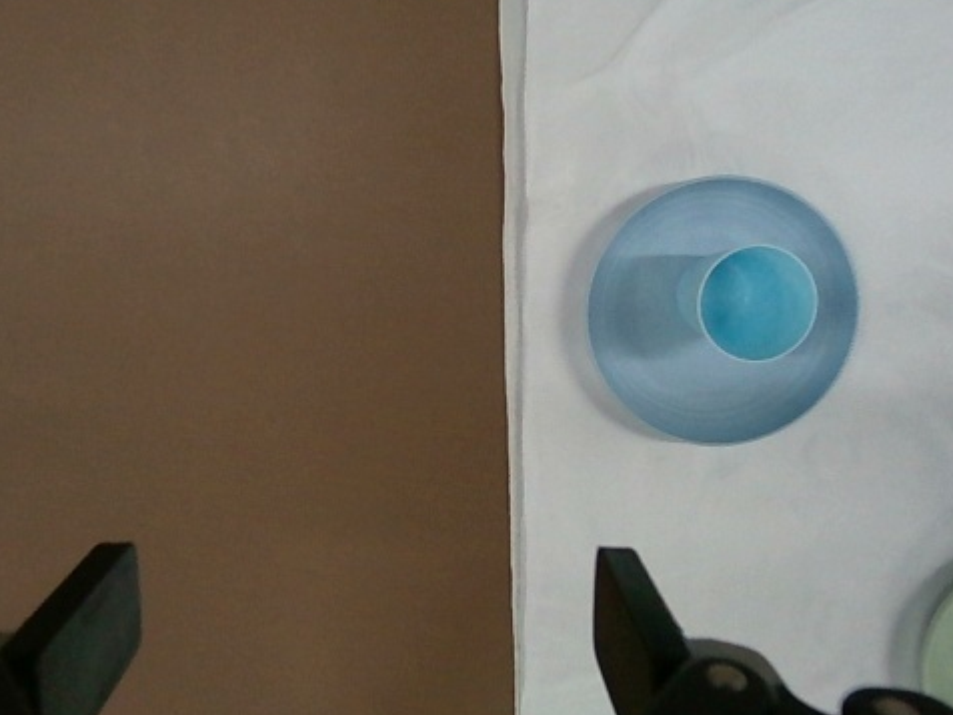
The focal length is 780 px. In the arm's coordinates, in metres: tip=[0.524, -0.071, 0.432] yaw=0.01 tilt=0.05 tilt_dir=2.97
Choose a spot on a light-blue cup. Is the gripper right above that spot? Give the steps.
Light-blue cup: at (749, 299)
Where the gripper would land: (429, 334)
Gap right in the image: about 0.221 m
Gap up in the image: about 0.029 m
Image right, in the arm's axes = (cos(yaw), sin(yaw)) = (cos(0.01), sin(0.01)) = (1.000, 0.010)
Image up, in the arm's axes = (-sin(yaw), cos(yaw)) = (-0.010, 1.000)
Move = gap right * image right + gap up * image up = 0.221 * (1.000, 0.010) + 0.029 * (-0.010, 1.000) = (0.221, 0.031) m
Goal = tip + move = (0.524, -0.071) + (0.221, 0.031) = (0.745, -0.040) m
Length of the move = sqrt(0.221^2 + 0.031^2) = 0.223 m
Lined up (within 0.02 m)? 0.223 >= 0.02, so no
